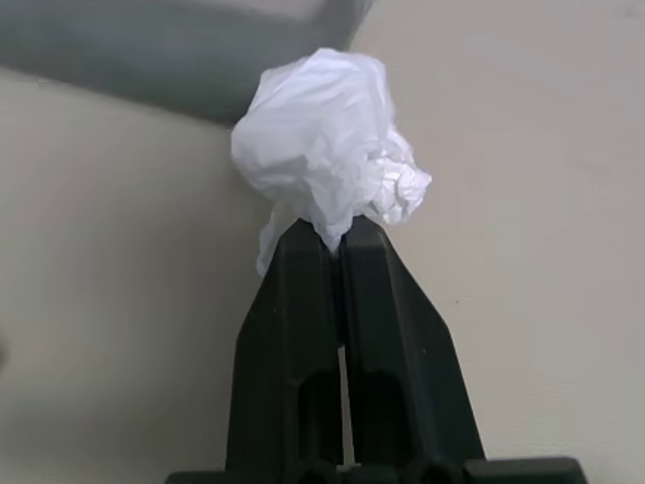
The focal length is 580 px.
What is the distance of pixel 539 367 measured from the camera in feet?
0.425

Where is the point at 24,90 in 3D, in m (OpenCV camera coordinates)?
(-0.097, -0.049, 0.179)

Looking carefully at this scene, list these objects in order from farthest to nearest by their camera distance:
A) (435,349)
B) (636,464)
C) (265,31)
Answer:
(265,31), (636,464), (435,349)

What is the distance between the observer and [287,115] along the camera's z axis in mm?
118

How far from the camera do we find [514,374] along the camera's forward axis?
0.129 metres

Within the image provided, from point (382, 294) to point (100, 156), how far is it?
106 millimetres

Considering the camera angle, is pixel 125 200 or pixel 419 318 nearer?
pixel 419 318

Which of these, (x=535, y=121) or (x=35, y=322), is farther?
(x=535, y=121)

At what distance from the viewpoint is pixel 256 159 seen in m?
0.118

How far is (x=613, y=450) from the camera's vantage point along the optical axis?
0.120m

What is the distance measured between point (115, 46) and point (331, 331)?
110mm

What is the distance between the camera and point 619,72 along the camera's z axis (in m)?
0.178

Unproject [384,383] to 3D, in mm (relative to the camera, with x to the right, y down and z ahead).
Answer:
(9, 20, 84)

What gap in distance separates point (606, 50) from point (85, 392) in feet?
0.590

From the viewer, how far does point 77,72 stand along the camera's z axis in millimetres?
162

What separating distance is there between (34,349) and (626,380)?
13.2cm

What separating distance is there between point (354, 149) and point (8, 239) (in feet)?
0.321

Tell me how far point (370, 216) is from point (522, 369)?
4.7 cm

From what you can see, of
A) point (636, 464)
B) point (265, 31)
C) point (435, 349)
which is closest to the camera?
point (435, 349)

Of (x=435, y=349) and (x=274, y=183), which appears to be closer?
(x=435, y=349)

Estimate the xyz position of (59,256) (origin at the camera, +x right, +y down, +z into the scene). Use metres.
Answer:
(-0.068, 0.004, 0.146)

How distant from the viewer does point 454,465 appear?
65 mm

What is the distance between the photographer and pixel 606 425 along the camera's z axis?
12.3 cm
